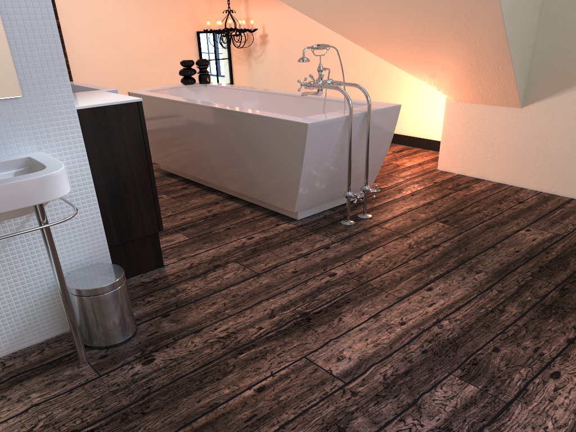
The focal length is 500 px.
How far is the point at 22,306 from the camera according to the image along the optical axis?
1.91 m

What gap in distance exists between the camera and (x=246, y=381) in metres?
1.76

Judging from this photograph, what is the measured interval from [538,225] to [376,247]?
3.38 feet

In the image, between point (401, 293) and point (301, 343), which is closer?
point (301, 343)

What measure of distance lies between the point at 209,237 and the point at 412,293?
1.24 metres

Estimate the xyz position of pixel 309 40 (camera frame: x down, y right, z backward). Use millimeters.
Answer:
(-2119, 235, -5411)

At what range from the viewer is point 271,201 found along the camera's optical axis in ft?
10.2

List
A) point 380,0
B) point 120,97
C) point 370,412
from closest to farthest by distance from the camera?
point 370,412, point 120,97, point 380,0

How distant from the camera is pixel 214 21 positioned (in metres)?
5.89

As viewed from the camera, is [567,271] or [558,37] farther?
[558,37]

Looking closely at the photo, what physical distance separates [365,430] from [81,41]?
485cm

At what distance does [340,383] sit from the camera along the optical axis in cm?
174

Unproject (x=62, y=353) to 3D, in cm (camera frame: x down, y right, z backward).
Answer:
(46, -87, -194)

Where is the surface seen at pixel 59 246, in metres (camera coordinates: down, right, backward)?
(0.04, -0.88, -1.92)

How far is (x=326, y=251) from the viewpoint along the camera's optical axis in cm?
270

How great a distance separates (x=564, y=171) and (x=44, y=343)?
325cm

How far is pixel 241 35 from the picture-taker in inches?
232

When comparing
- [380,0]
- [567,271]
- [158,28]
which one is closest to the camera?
[567,271]

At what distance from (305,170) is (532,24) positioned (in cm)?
179

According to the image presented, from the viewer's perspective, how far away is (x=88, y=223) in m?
1.97

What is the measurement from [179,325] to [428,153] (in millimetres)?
3233

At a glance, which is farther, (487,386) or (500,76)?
(500,76)

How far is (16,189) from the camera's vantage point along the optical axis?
143cm
